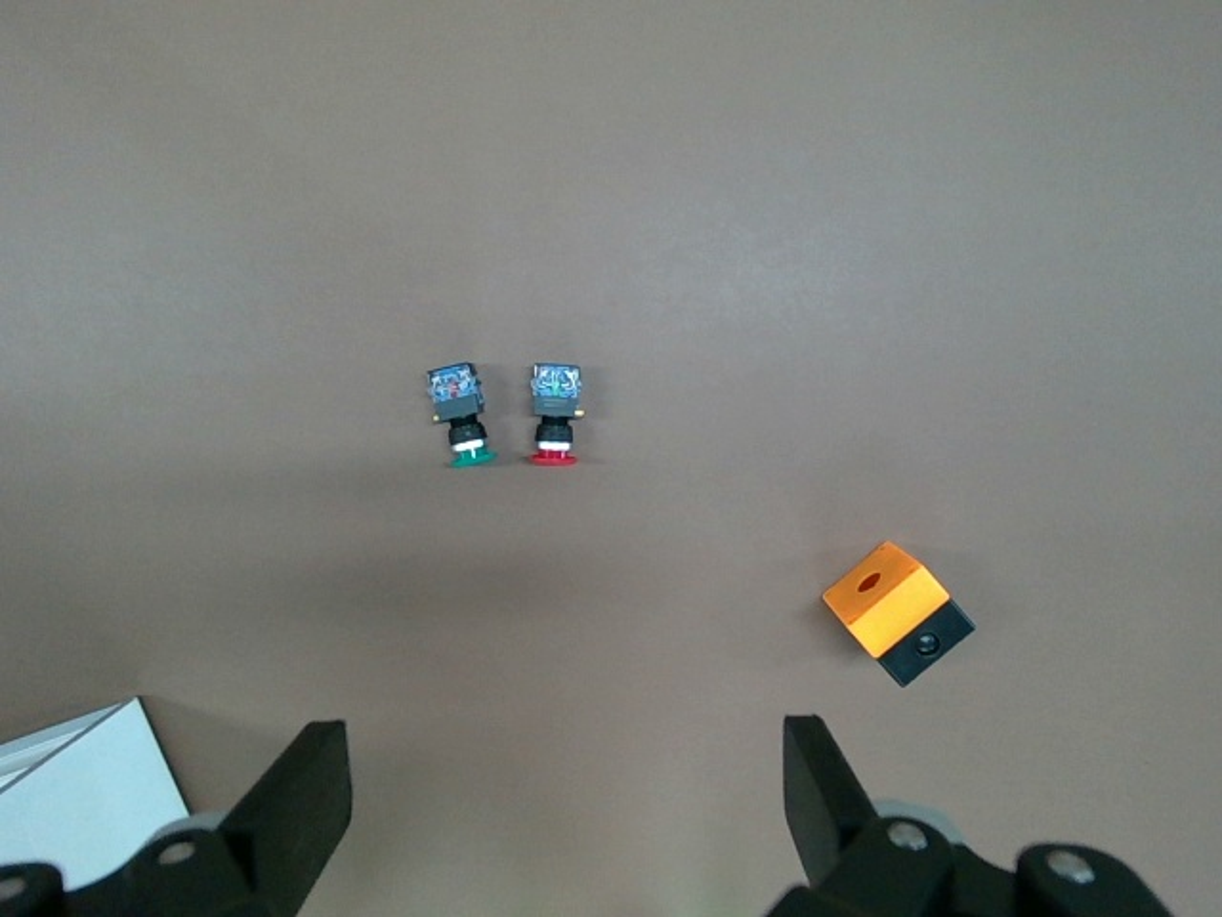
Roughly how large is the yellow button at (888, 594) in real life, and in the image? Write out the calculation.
True size ≈ 7.1 cm
Edges: (848, 629), (922, 565)
Apparent size = sqrt((922 - 848)^2 + (629 - 565)^2) = 98 px
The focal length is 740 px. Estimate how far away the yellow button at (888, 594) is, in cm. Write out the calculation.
Depth = focal length * true size / apparent size = 740 * 7.1 / 98 = 53.6 cm
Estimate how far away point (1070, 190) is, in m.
0.56
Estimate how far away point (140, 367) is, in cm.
59.4
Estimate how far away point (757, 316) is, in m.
0.58
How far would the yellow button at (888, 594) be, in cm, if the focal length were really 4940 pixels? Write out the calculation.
Depth = focal length * true size / apparent size = 4940 * 7.1 / 98 = 357.9 cm
